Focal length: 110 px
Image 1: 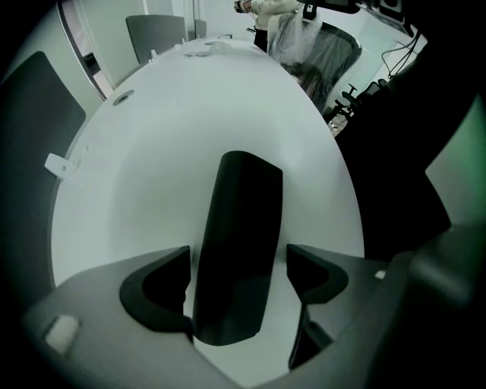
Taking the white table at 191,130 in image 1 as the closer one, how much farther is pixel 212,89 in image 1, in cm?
4.0cm
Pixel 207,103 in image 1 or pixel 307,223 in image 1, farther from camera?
pixel 207,103 in image 1
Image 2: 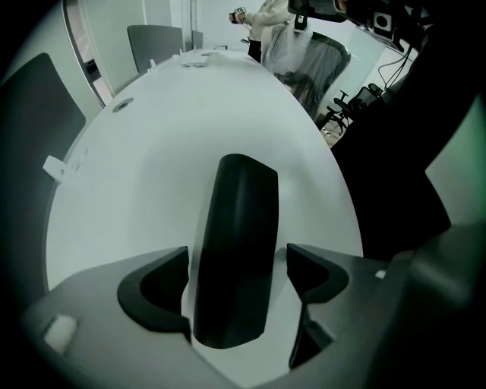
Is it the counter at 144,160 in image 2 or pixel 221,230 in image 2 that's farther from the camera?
the counter at 144,160 in image 2
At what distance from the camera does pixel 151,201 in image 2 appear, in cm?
10.6cm
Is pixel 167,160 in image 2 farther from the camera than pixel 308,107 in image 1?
no
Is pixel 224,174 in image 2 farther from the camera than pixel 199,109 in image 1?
no
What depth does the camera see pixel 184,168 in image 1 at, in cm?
12.1cm
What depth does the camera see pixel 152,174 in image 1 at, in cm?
11.4cm
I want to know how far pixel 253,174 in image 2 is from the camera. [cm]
10.3cm
